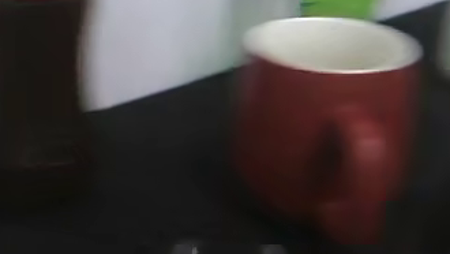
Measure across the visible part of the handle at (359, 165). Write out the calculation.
True size ≈ 6.0 cm
Opposite edges: (347, 245), (368, 114)
Size in pixels = √((368 − 347)² + (245 − 114)²) = 133 px
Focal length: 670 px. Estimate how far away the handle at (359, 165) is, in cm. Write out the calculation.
Distance from the camera = focal length × true size ÷ size in pixels = 670 × 6.0 ÷ 133 = 30.2 cm
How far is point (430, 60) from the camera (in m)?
0.536
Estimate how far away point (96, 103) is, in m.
0.434
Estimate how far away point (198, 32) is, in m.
0.478
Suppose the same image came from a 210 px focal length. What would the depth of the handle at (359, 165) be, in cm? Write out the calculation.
Distance from the camera = focal length × true size ÷ size in pixels = 210 × 6.0 ÷ 133 = 9.5 cm
